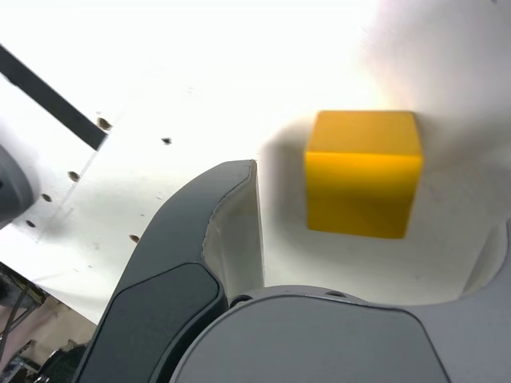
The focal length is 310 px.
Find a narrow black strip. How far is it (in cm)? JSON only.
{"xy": [21, 77], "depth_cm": 18.6}
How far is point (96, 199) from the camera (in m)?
0.239
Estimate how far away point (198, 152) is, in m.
0.182
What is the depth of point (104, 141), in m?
0.199
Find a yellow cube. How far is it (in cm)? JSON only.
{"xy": [362, 155], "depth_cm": 10.7}
